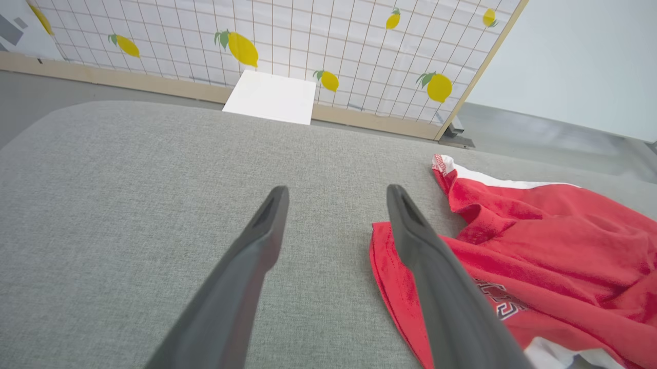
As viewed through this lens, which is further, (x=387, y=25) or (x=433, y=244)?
(x=387, y=25)

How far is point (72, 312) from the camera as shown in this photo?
5.82 inches

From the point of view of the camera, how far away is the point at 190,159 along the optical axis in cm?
24.2

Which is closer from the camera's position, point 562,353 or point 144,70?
point 562,353

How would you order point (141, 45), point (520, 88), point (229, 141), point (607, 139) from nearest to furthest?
point (229, 141) < point (141, 45) < point (520, 88) < point (607, 139)

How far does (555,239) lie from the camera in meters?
0.20

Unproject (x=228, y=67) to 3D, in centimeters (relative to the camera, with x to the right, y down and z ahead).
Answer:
(-29.1, -31.4, 72.7)

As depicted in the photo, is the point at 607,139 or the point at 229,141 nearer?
the point at 229,141

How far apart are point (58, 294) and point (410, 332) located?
0.769 feet

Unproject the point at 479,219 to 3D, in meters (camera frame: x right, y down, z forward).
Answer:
(0.125, 0.038, 0.204)

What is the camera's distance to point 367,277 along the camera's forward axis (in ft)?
0.62

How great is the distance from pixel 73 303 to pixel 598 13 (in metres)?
1.27

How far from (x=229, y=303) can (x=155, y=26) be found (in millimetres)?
844

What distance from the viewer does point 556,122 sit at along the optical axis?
1017mm

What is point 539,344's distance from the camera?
6.92 inches

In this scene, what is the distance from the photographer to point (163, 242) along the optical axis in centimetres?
18.4

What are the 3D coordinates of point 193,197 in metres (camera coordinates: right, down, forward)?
(-0.116, 0.020, 0.213)

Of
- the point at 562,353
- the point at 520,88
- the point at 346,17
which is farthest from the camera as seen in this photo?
the point at 520,88

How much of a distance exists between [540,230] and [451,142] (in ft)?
2.52

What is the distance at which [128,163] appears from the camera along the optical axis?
0.747 feet

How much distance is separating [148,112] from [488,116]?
1.16 m

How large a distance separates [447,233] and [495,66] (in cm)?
89.9

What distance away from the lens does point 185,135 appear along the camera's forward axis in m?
0.26
